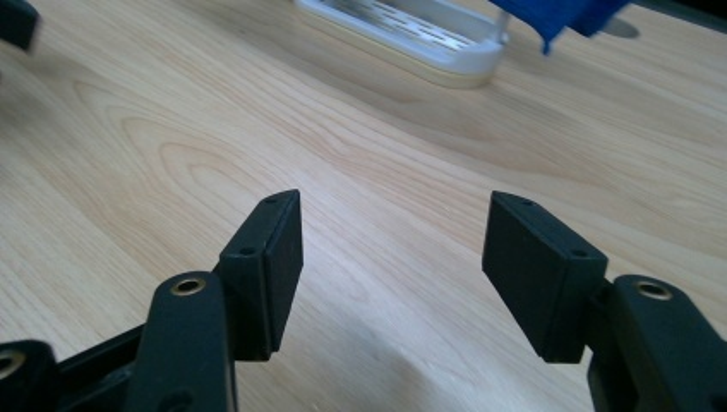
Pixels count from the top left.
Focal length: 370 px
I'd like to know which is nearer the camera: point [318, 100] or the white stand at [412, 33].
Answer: point [318, 100]
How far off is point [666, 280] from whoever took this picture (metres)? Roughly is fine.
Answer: ~0.17 m
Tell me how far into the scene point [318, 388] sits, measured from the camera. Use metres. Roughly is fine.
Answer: ~0.12 m
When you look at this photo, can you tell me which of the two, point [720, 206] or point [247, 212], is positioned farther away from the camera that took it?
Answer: point [720, 206]
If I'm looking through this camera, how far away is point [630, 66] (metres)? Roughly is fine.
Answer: ~0.30 m
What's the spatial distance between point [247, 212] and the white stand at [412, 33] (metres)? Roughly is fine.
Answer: ~0.18 m
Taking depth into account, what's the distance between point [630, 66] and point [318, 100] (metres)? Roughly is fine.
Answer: ~0.27 m
